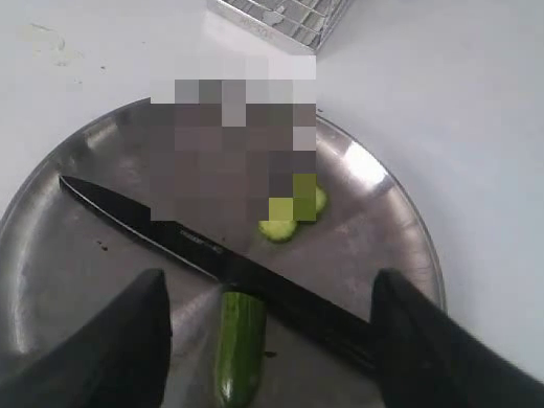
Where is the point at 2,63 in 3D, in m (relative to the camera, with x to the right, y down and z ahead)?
(-0.195, -0.102, 0.367)

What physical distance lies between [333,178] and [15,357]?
8.71 inches

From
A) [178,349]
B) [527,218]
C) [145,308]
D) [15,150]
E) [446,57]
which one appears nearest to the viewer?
[145,308]

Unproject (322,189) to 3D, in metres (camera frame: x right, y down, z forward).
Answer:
(0.034, -0.010, 0.348)

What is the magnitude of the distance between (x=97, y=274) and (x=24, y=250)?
44 millimetres

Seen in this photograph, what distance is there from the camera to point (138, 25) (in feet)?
1.36

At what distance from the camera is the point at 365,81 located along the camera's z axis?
0.43 m

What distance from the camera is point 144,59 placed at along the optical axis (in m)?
0.40

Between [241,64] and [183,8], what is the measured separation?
77 millimetres

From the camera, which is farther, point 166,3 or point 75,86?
point 166,3

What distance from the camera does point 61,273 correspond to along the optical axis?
0.29m

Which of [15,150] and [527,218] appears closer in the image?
[15,150]

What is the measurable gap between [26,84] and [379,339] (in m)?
0.34

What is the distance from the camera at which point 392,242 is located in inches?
13.69

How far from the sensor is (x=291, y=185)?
1.170 feet

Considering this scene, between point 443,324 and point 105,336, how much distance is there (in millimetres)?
58

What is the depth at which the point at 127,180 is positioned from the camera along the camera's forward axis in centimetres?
33.3

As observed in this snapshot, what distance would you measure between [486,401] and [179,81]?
0.36m

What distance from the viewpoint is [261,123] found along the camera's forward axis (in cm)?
37.7

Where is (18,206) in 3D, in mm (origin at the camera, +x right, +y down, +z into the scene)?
(-151, 1, 307)

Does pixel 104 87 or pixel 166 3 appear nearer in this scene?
pixel 104 87

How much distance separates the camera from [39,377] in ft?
0.25

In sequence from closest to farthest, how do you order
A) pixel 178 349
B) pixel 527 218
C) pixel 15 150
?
pixel 178 349 → pixel 15 150 → pixel 527 218
